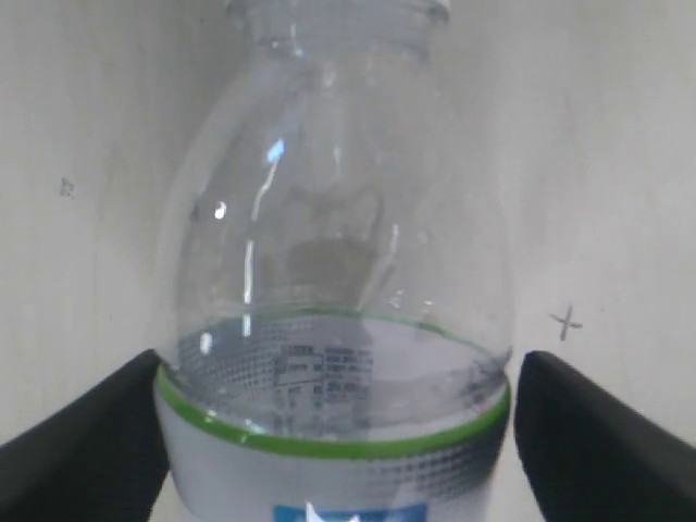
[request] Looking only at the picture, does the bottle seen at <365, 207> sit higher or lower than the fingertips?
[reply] Higher.
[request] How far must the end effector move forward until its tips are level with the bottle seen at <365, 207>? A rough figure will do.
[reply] About 0.04 metres.
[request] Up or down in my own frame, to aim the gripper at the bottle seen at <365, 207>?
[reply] Up.
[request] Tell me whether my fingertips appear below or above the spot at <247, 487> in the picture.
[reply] Above.
